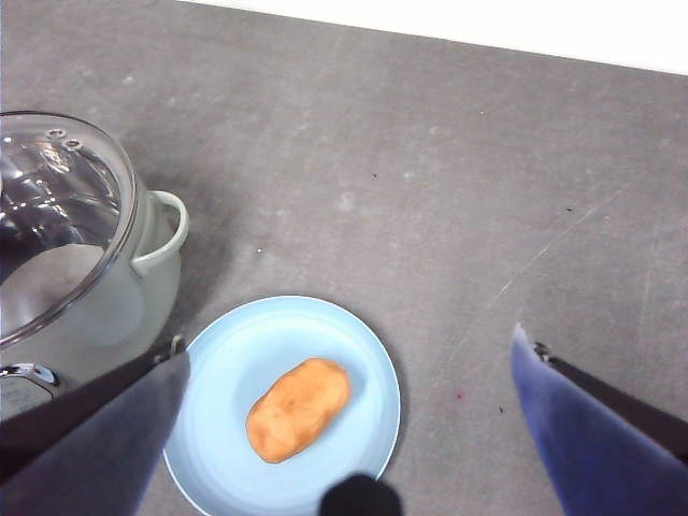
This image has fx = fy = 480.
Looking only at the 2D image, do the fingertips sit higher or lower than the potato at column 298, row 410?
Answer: Higher.
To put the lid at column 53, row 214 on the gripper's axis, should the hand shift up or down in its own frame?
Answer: Down.
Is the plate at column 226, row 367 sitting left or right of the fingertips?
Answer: Left.
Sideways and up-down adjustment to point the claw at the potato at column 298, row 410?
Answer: Left 4.1 cm and down 17.3 cm.
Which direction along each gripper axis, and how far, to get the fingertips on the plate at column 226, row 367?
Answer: Left 11.5 cm, down 18.2 cm and forward 26.2 cm.
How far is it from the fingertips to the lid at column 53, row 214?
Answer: 44.5 cm.
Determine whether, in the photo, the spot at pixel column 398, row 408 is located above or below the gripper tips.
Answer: Below.
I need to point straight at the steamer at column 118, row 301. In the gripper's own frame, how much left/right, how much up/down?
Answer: Left 18.1 cm and down 9.7 cm.
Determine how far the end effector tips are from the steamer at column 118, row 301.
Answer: 30.5 cm.
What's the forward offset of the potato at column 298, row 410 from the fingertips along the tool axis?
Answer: 19.1 cm.
